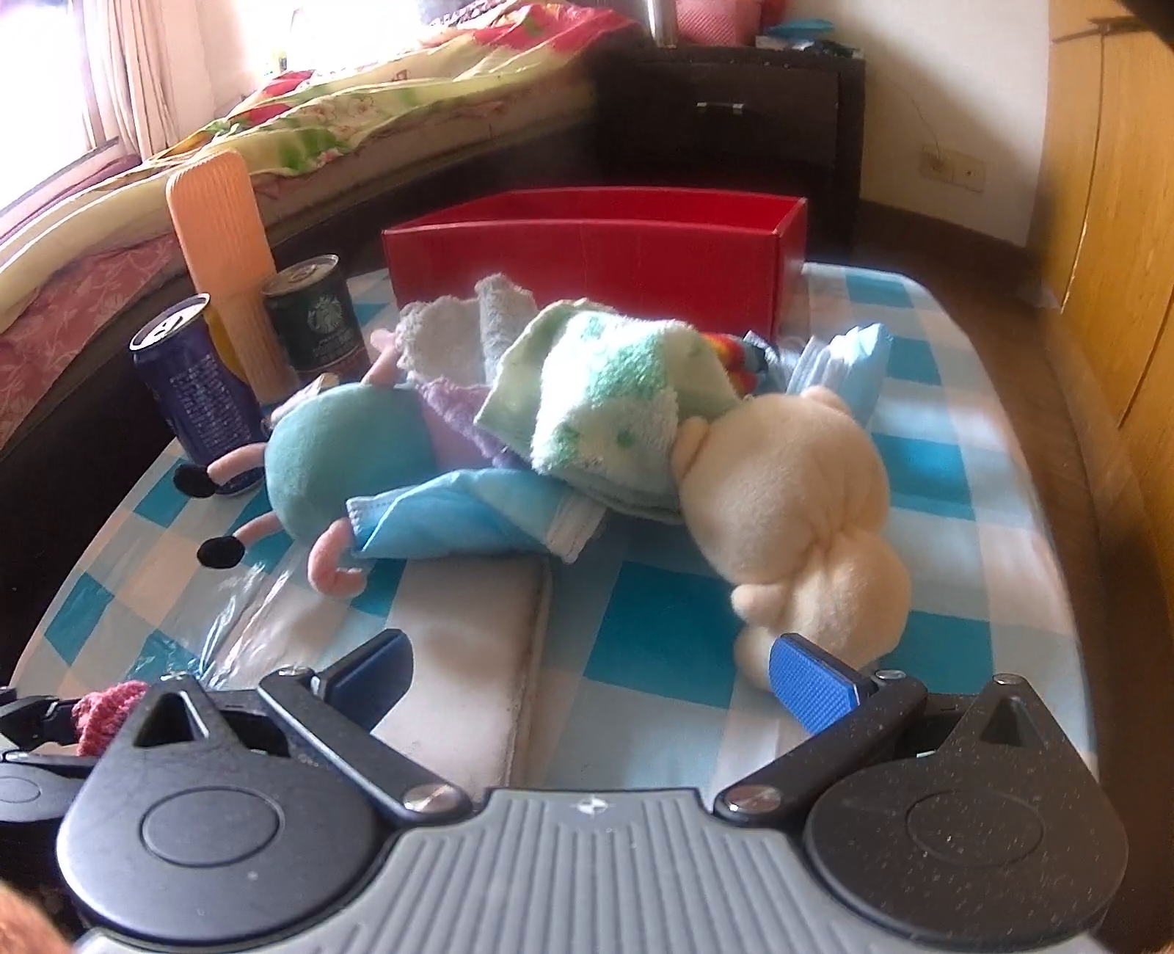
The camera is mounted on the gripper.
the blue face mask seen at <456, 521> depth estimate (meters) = 0.176
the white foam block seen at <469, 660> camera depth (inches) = 7.0
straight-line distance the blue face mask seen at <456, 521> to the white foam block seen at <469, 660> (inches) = 1.9
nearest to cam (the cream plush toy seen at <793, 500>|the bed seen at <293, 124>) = cream plush toy
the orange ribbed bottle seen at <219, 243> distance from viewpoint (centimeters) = 24.7
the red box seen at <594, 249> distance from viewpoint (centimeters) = 29.4
